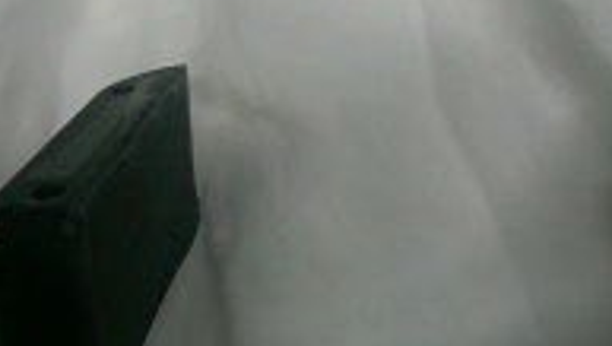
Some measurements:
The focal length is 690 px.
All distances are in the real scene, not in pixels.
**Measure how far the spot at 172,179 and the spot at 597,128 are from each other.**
66 mm

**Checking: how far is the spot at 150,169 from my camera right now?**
87 mm

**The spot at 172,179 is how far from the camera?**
95 mm

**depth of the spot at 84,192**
70 mm

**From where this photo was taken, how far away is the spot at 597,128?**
107 mm

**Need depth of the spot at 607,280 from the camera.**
95 mm

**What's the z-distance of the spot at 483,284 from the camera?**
98 mm

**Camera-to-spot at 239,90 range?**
118 mm

